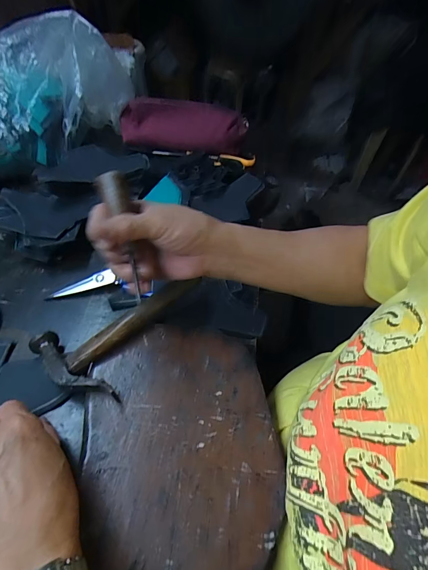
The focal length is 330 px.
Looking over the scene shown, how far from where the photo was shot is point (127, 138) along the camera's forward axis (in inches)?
23.69

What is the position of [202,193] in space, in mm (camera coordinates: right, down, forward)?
(-18, -139, 494)

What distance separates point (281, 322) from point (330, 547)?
13.31 inches

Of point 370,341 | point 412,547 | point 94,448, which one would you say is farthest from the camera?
point 94,448

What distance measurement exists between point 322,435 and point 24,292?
0.372 meters

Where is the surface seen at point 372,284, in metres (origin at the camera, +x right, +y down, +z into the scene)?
(0.163, -0.001, 0.333)

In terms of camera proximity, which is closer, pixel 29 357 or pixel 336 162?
pixel 29 357

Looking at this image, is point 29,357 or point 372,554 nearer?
point 372,554

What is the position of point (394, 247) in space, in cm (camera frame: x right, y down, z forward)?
(16.3, -3.4, 29.3)

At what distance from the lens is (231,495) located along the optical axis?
0.270 metres

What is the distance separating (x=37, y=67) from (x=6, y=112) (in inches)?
3.74

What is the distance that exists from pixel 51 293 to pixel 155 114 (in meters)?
0.369

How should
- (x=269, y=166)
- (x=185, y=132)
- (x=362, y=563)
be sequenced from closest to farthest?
(x=362, y=563)
(x=185, y=132)
(x=269, y=166)

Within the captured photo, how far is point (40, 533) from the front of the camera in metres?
0.199

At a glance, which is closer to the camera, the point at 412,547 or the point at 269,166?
the point at 412,547

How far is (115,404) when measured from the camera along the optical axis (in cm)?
31.0

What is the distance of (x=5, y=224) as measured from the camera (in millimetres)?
420

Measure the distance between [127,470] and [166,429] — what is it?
4.5 centimetres

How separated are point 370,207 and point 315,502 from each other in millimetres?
1816

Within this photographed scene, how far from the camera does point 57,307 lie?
0.397 metres

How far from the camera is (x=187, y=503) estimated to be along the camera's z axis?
26.5 cm

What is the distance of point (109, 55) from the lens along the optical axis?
576mm

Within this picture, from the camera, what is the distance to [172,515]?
259mm
